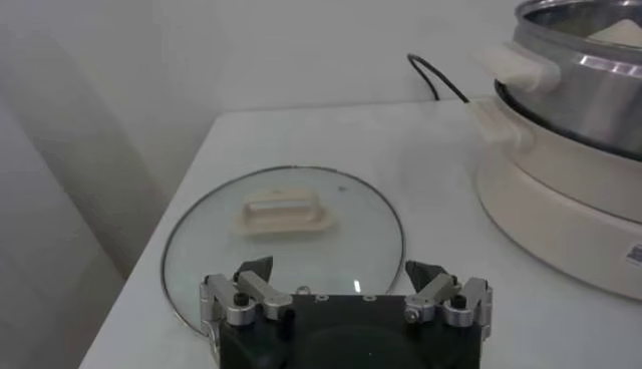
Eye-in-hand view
Of point (445, 22) and the white handle at (283, 215), the more distant from the viewpoint is point (445, 22).
Comparing point (114, 173) with the steamer at (571, 91), the object at greater depth is point (114, 173).
The estimated depth of point (113, 83) from the camera is 63 centimetres.
The camera is separated from point (388, 136) by 58 centimetres.
Comparing point (548, 91) with point (487, 174), the object at greater depth is point (487, 174).
Point (598, 243) appears at a camera distance of 30 centimetres.
The distance from point (114, 173) to the steamer at (571, 91) is 84 centimetres.
